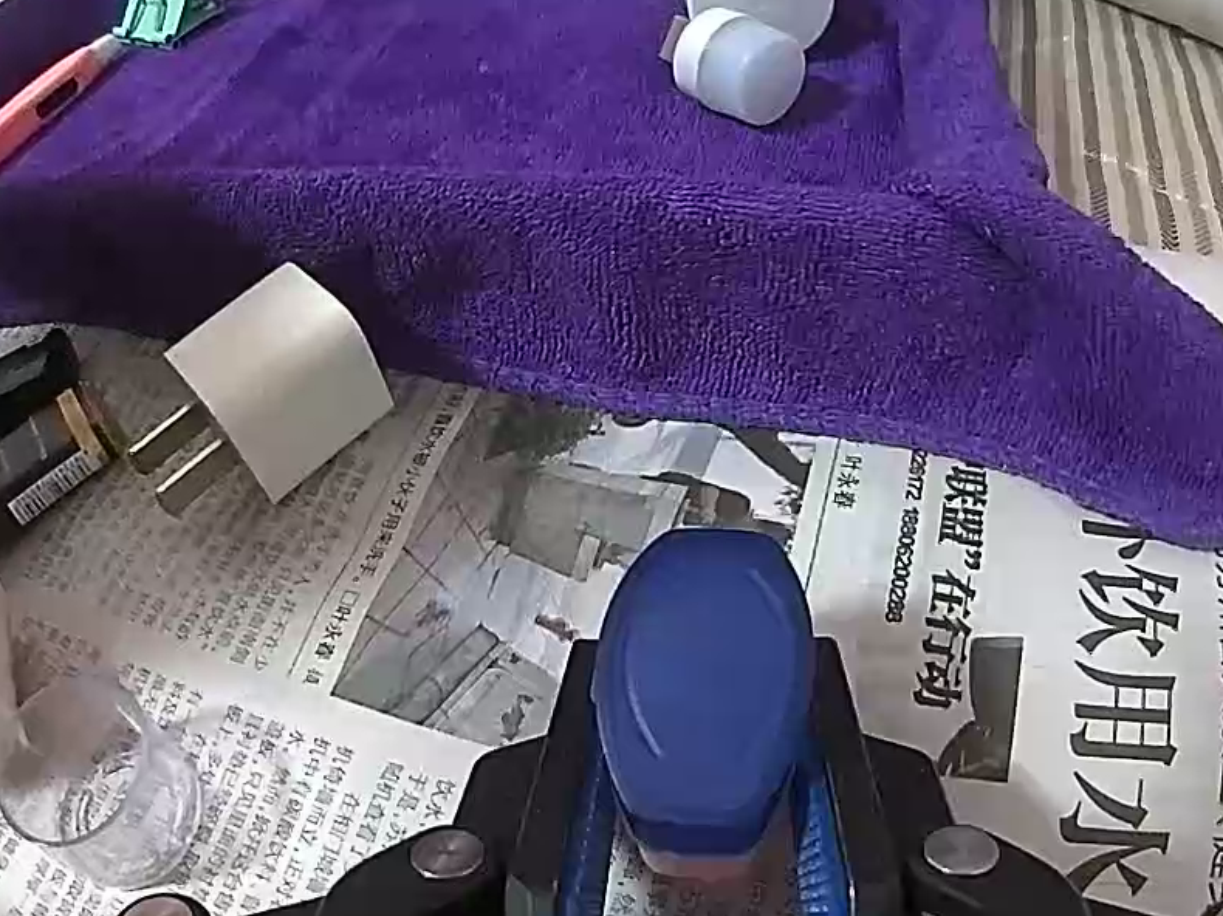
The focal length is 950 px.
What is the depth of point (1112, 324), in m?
0.13
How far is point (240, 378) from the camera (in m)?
0.14
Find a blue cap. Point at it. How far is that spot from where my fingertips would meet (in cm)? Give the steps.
Where the fingertips would meet: at (714, 691), depth ~ 12.9 cm
Blue cap: at (706, 636), depth ~ 9.8 cm
Forward = object depth - fingertip depth = 9.8 - 12.9 = -3.1 cm
Right of the fingertips ~ -0.1 cm
Down from the fingertips ~ -1.5 cm
Straight-line distance = sqrt(forward**2 + right**2 + down**2) = sqrt((-3.1)**2 + (-0.1)**2 + (-1.5)**2) = 3.4 cm
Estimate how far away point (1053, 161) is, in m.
0.21
